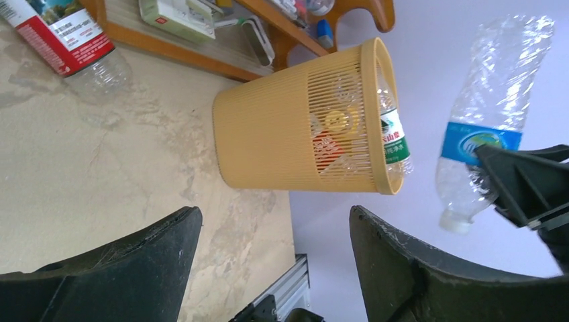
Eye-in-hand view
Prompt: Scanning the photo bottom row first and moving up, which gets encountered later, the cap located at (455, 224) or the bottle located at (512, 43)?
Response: the bottle

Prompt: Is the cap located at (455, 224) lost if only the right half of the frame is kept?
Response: no

